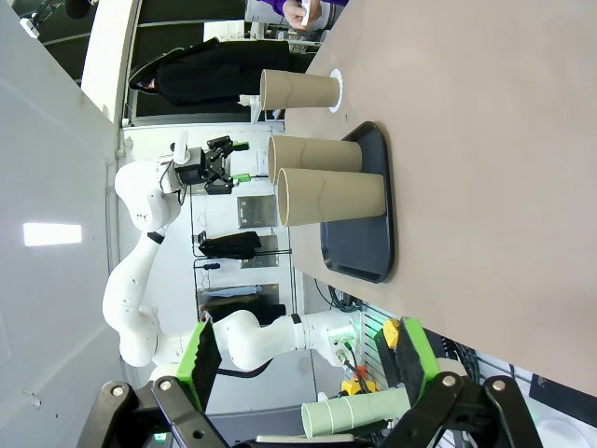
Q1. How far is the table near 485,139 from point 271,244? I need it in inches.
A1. Approximately 160.3 in.

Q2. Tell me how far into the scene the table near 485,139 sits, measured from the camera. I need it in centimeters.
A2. Approximately 29.2 cm.

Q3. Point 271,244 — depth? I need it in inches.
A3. Approximately 170.1 in.

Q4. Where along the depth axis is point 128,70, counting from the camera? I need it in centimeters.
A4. Approximately 372.4 cm.

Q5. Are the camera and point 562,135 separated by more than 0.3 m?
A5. No.

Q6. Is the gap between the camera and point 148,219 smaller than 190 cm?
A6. Yes.

